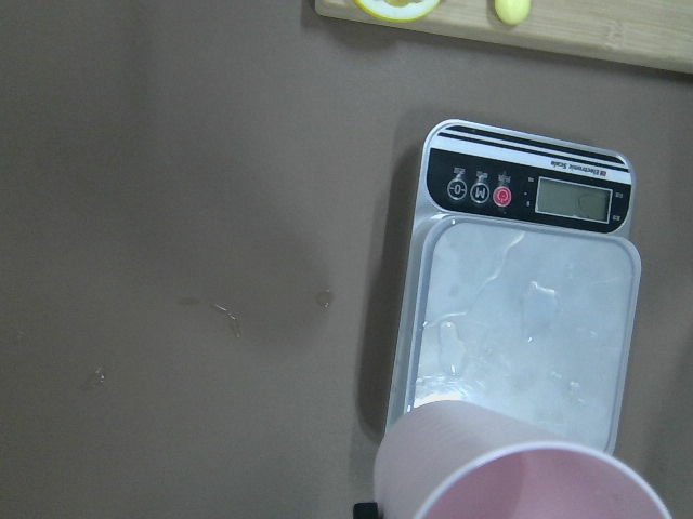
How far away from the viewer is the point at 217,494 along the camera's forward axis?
0.924 feet

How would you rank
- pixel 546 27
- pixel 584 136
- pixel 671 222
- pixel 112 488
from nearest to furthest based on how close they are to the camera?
pixel 112 488, pixel 546 27, pixel 584 136, pixel 671 222

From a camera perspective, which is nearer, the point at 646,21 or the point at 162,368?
the point at 162,368

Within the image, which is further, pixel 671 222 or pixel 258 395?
pixel 671 222

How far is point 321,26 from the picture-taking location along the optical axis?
27.7cm

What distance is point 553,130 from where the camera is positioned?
1.055 feet

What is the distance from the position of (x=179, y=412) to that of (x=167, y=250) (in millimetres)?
88

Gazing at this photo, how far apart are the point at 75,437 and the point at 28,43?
0.646ft

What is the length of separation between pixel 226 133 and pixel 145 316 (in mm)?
106

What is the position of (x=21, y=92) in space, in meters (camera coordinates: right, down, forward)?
(-0.156, -0.082, 0.240)

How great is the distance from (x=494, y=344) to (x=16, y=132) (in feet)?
0.874

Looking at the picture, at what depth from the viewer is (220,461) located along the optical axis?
281mm

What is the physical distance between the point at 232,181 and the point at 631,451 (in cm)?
33.3

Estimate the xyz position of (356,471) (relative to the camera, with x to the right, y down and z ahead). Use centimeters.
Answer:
(0.6, 12.6, 30.3)

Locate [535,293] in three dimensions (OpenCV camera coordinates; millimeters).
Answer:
(106, 18, 284)

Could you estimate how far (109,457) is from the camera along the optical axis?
265 mm

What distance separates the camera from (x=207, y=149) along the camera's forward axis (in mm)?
266

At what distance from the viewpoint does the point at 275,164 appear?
276mm

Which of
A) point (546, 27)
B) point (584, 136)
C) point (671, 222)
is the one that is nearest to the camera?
point (546, 27)

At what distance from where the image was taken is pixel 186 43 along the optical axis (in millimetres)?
259

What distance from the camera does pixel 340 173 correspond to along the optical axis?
28.6 cm

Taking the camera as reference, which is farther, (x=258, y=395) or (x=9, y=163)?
(x=258, y=395)

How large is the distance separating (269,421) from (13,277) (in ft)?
0.494
